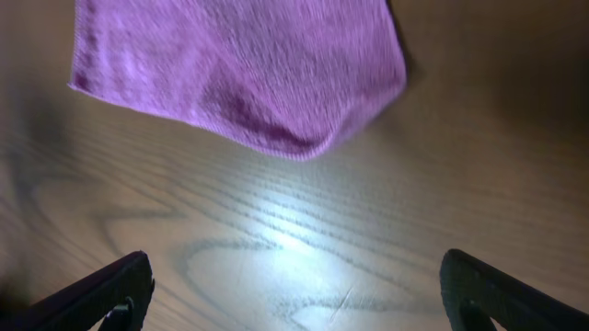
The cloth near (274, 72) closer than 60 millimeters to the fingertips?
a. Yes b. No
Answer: b
